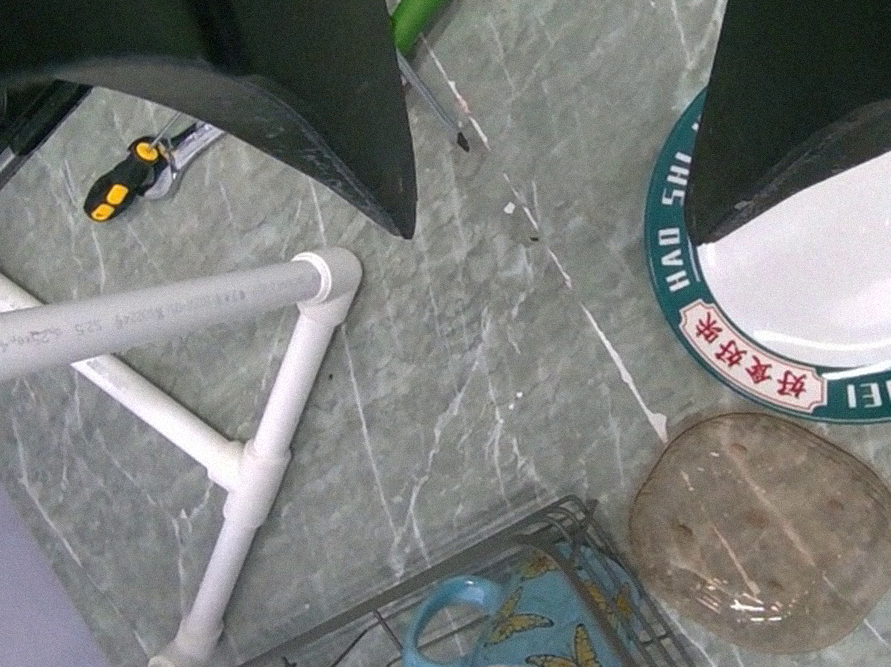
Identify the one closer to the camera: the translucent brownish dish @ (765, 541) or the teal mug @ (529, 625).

The teal mug.

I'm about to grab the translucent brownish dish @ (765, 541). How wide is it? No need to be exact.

Roughly 15 cm.

